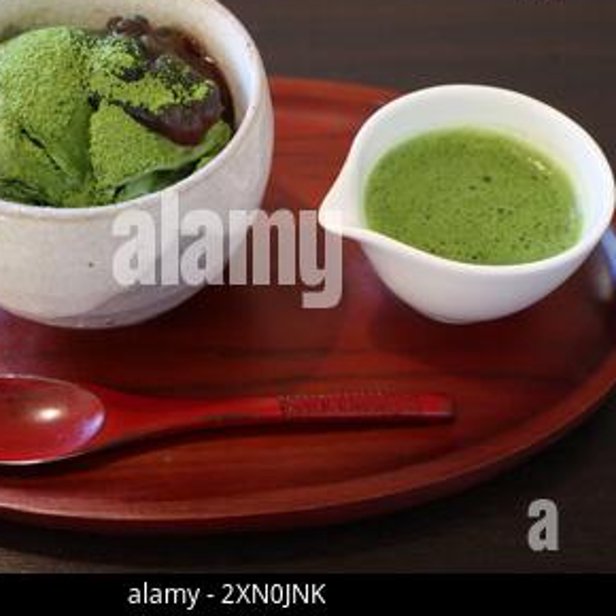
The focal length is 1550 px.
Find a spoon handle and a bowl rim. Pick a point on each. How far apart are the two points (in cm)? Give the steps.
Spoon handle: pixel (270, 408), depth ≈ 47.5 cm
Bowl rim: pixel (73, 213), depth ≈ 44.4 cm
Difference in the image plane ≈ 8.2 cm
Depth difference = 47.5 - 44.4 = 3.1 cm
Total distance = √(difference in the image plane² + depth difference²) = √(8.2² + 3.1²) = 8.8 cm
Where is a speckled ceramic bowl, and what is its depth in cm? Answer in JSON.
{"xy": [71, 236], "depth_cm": 44.7}
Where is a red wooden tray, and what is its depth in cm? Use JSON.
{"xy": [200, 347], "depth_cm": 49.9}
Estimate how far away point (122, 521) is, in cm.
45.3
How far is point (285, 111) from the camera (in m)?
0.569
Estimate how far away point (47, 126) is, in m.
0.475
